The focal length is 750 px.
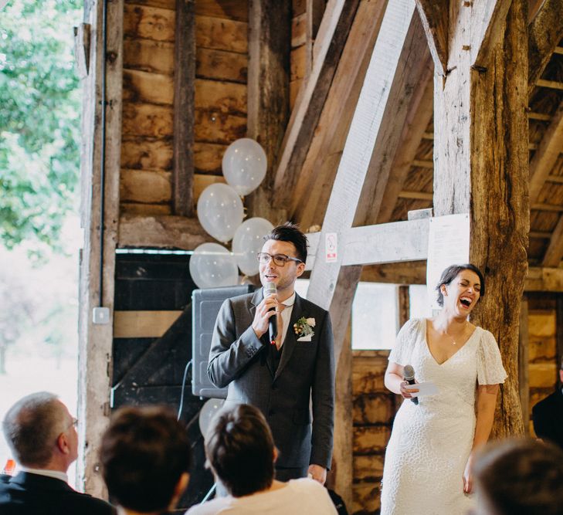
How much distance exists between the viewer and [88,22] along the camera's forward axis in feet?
17.5

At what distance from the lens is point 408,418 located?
307cm

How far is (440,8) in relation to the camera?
3.39m

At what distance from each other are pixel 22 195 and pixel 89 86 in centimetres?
386

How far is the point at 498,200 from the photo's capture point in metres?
3.25

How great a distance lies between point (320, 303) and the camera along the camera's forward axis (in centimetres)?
459

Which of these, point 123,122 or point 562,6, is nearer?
point 562,6

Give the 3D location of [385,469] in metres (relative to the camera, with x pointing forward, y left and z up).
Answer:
(3.12, -0.44, -0.89)

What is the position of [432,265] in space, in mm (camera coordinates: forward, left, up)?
(3385, -686, -35)

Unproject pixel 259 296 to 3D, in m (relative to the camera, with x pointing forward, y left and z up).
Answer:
(2.98, 0.09, -0.16)

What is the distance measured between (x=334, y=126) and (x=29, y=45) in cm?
466

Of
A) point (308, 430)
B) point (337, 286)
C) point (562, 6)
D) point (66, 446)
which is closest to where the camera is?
point (66, 446)

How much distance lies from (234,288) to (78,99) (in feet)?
16.7

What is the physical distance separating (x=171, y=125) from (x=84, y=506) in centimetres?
391

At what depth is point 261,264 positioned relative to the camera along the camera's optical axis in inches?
116

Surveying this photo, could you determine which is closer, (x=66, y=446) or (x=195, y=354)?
(x=66, y=446)

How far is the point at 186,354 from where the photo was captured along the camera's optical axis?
531cm

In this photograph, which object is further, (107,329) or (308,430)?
(107,329)

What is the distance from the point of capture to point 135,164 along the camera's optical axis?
17.4 ft

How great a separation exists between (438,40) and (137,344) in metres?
2.98

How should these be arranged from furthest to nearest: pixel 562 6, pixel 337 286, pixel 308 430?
pixel 337 286 → pixel 562 6 → pixel 308 430

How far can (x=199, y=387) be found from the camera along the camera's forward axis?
4.53 meters

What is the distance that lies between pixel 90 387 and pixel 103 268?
0.81 metres
